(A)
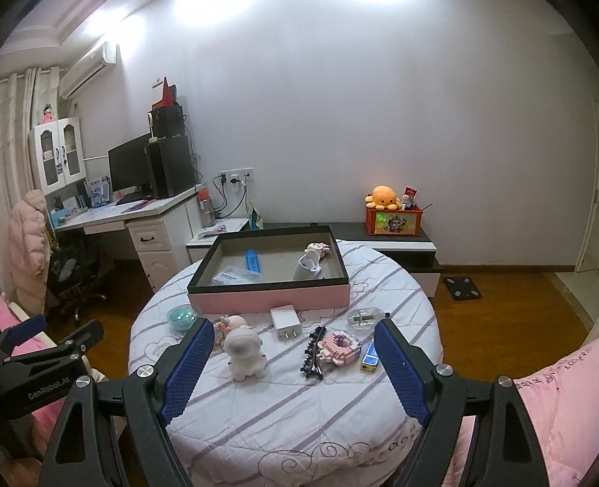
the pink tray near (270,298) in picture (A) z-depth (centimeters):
39.0
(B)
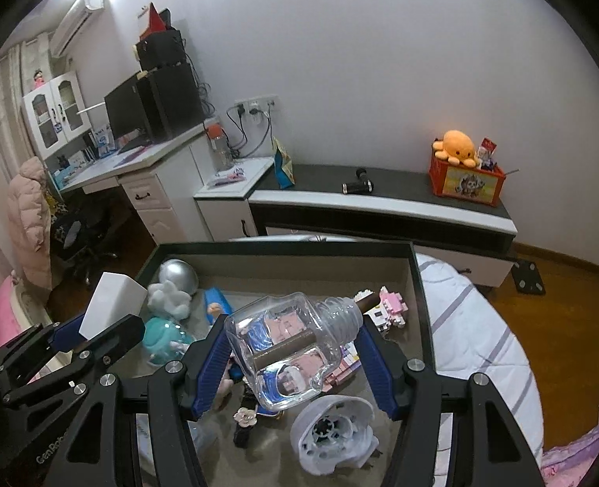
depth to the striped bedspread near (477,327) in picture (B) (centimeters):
18.0
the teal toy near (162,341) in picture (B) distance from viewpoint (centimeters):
18.4
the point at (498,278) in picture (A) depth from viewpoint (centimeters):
149.6
